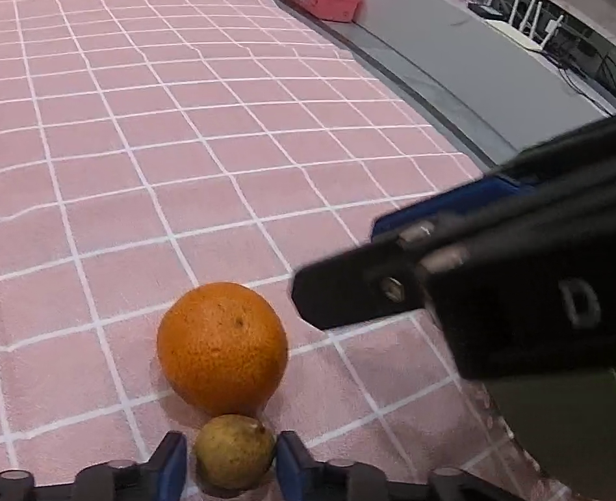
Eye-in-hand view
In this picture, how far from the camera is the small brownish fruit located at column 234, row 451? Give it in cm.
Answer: 13.4 centimetres.
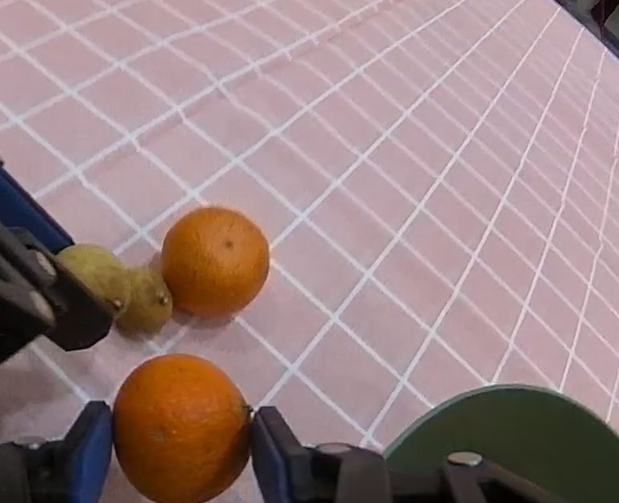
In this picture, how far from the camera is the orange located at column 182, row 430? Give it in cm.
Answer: 13.1 centimetres.
